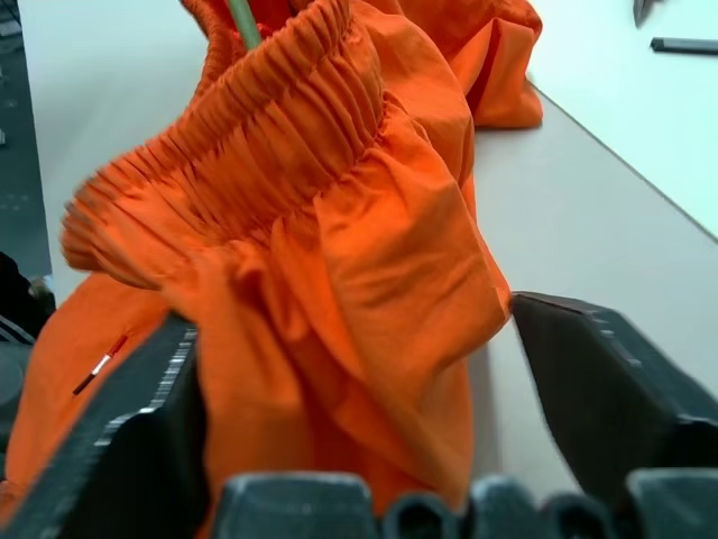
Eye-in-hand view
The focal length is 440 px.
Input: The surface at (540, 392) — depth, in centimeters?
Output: 9.0
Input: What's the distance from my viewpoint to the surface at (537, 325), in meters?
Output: 0.090
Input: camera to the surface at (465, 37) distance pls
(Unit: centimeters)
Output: 32.3
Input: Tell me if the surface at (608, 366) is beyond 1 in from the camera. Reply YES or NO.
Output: YES
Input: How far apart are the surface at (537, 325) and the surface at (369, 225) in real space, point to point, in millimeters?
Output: 40
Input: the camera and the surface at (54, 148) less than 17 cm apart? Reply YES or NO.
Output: NO
